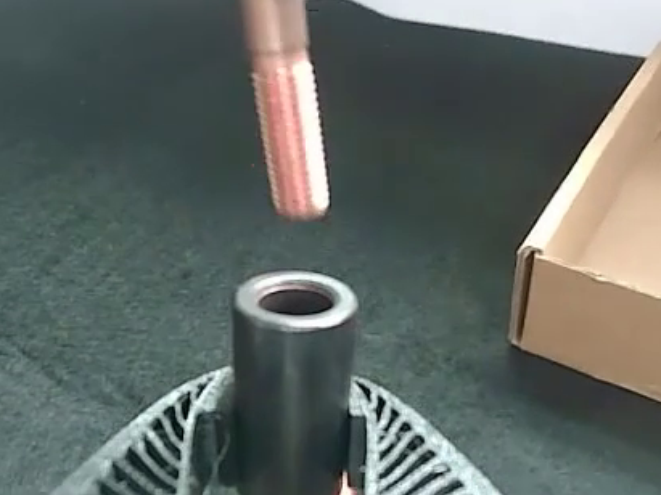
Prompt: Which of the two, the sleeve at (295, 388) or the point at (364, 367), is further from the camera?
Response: The point at (364, 367)

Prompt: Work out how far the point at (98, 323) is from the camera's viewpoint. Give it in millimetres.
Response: Approximately 265 millimetres

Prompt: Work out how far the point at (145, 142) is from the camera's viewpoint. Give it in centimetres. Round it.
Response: Approximately 37 centimetres

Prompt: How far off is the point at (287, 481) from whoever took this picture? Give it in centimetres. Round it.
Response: Approximately 11 centimetres

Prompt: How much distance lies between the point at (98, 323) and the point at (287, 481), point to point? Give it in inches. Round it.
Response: Approximately 7 inches

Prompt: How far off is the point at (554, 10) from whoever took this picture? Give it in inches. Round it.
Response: Approximately 16 inches

